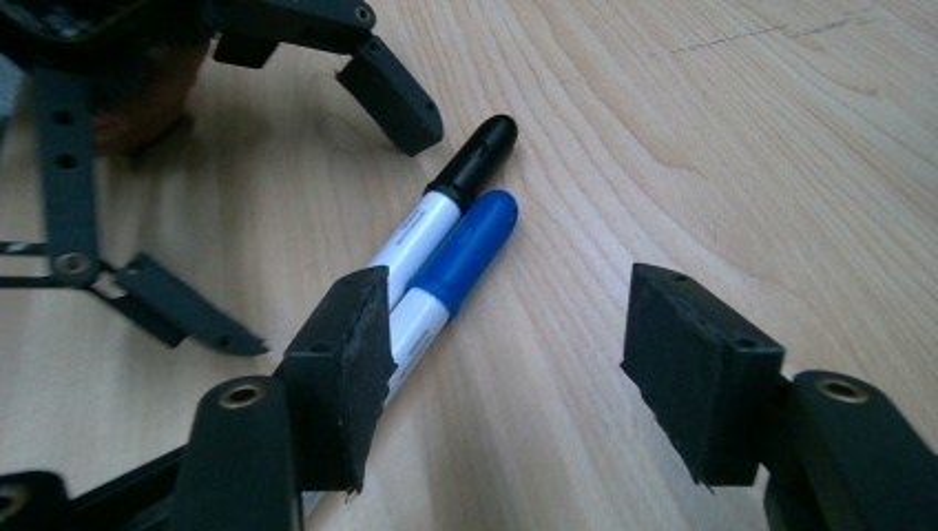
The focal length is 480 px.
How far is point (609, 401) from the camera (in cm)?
13.5
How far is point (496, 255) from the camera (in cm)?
16.2
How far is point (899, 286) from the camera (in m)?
0.154
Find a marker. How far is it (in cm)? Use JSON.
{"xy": [450, 193], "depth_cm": 15.7}
